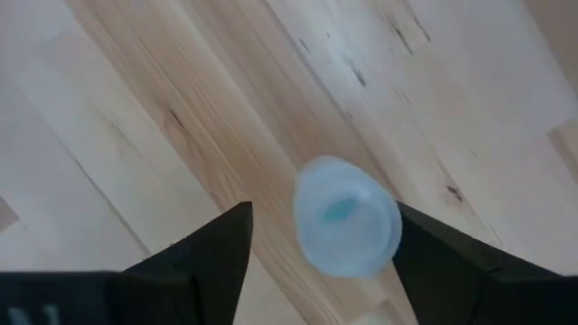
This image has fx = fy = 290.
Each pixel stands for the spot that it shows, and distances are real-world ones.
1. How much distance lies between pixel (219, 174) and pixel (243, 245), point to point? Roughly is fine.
About 6 centimetres.
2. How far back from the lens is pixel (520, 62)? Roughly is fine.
About 14 centimetres.
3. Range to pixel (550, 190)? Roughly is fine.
About 15 centimetres.
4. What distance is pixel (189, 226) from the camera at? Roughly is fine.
About 15 centimetres.
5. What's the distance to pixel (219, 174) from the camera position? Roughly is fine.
About 15 centimetres.
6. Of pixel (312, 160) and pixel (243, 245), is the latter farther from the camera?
Nope.
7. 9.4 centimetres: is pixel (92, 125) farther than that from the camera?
Yep.
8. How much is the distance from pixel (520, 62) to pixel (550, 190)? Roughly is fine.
About 7 centimetres.
